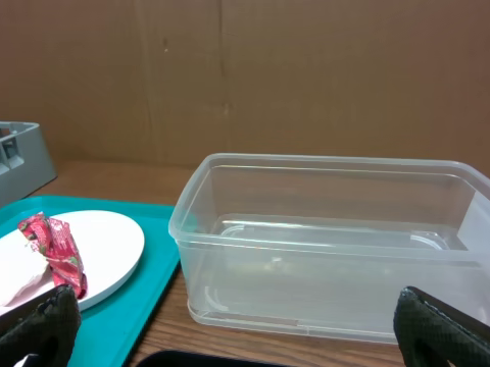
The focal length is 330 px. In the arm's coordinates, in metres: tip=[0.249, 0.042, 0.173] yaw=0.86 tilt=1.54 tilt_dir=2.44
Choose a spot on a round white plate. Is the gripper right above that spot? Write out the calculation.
Round white plate: at (107, 233)
Going straight down, the gripper lands: below the image
Gap right in the image ≈ -0.172 m
Gap up in the image ≈ 0.286 m
Image right, in the arm's axes = (cos(yaw), sin(yaw)) = (cos(0.86), sin(0.86)) = (0.652, 0.758)
Image up, in the arm's axes = (-sin(yaw), cos(yaw)) = (-0.758, 0.652)
Move = gap right × image right + gap up × image up = -0.172 × (0.652, 0.758) + 0.286 × (-0.758, 0.652) = (-0.329, 0.056) m
New position = tip + move = (0.249, 0.042) + (-0.329, 0.056) = (-0.080, 0.098) m
Length of the move = √((-0.329)² + 0.056²) = 0.334 m
Lined up (within 0.02 m)? 0.334 ≥ 0.02, so no
